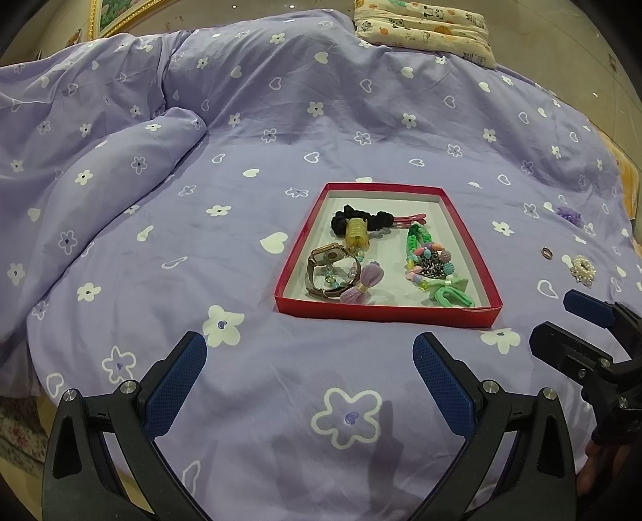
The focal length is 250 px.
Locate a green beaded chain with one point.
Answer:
(412, 242)

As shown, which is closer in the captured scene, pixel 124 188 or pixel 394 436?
pixel 394 436

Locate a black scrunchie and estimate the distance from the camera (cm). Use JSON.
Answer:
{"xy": [372, 218], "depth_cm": 31.8}

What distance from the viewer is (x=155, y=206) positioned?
0.429m

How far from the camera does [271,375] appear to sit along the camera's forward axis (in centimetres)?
16.2

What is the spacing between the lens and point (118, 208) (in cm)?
39.9

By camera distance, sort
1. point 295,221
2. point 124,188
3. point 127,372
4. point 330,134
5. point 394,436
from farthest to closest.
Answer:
1. point 330,134
2. point 124,188
3. point 295,221
4. point 127,372
5. point 394,436

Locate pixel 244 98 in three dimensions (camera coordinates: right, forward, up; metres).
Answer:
(-0.180, 0.556, 0.457)

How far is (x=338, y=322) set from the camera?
0.662 feet

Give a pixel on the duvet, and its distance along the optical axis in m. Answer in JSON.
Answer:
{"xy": [120, 160], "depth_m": 0.389}

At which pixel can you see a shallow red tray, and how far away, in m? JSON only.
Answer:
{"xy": [304, 240], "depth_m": 0.306}

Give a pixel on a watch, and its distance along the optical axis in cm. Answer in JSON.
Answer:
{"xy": [325, 261], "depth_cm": 27.6}

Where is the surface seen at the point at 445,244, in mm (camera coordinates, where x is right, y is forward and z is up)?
(181, 294, 26)

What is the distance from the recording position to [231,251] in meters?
0.308

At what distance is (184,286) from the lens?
0.806 ft

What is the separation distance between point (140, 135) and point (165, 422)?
642 millimetres

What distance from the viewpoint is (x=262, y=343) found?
194 mm

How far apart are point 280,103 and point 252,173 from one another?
0.228m

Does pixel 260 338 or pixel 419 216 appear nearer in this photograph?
pixel 260 338

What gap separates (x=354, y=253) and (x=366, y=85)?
0.483 m

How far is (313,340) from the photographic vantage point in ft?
0.610

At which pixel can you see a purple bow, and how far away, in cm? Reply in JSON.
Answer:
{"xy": [363, 282], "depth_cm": 21.3}

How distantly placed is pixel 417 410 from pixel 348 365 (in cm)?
5.7
